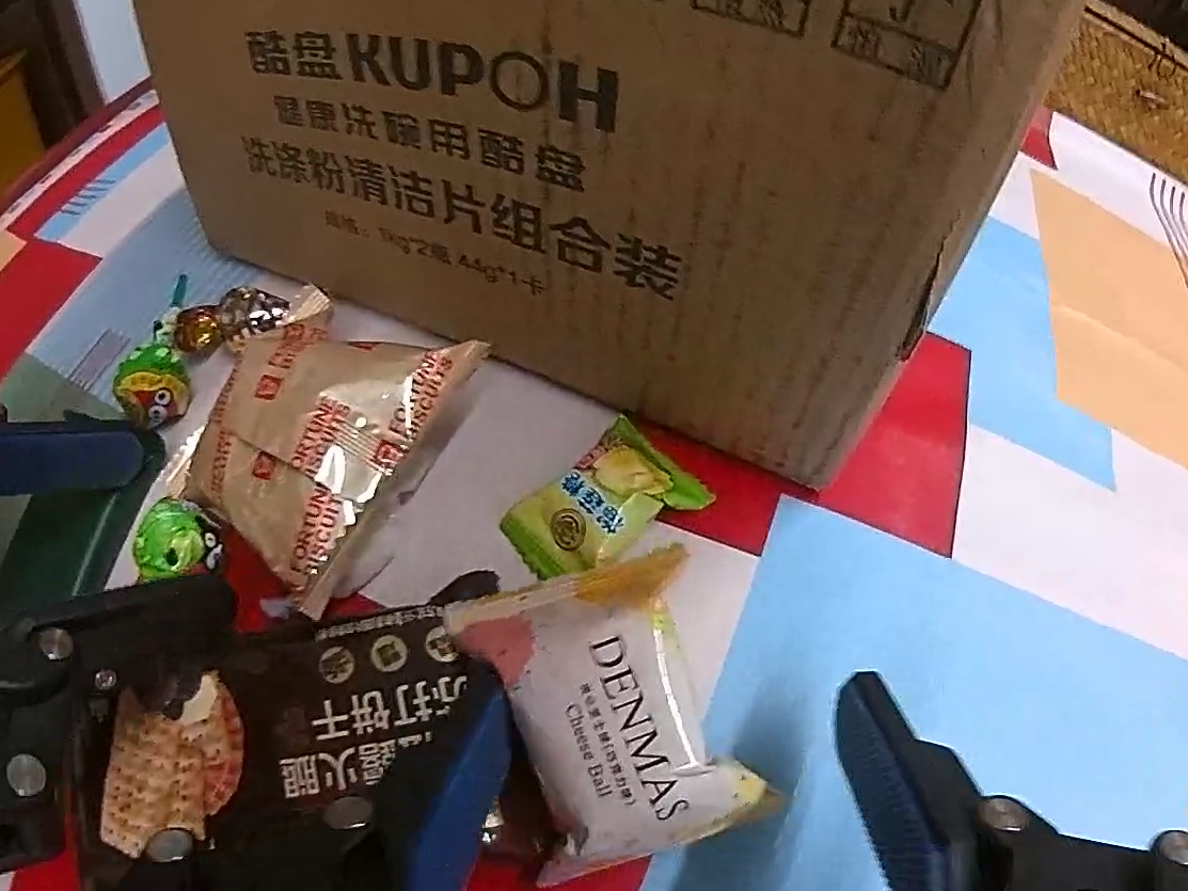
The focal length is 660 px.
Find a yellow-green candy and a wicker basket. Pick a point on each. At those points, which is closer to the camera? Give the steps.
Yellow-green candy: pixel (602, 498), depth ~ 14.7 cm
Wicker basket: pixel (1157, 93), depth ~ 31.2 cm
Depths: 14.7 < 31.2
Closer: yellow-green candy
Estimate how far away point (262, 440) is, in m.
0.12
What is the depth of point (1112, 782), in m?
0.14
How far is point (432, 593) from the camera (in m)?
0.14
